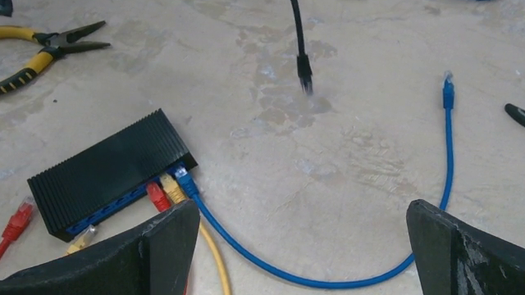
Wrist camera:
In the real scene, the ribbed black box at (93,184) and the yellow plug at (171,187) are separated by 0.07 metres, point to point.
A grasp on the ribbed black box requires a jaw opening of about 0.07 metres.
